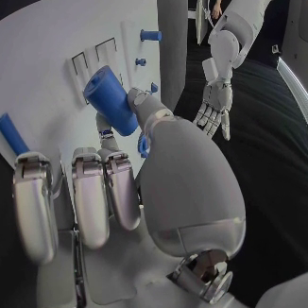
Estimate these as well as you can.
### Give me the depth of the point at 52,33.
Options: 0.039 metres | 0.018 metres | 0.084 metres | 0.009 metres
0.084 metres

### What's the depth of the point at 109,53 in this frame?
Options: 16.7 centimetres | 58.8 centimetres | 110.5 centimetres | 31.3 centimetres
16.7 centimetres

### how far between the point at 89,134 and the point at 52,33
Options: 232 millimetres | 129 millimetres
129 millimetres

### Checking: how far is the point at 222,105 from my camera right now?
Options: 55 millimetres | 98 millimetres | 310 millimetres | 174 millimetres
310 millimetres

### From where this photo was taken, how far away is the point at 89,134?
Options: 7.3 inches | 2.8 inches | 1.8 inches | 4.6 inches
7.3 inches

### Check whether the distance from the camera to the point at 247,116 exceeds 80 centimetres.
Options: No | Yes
Yes

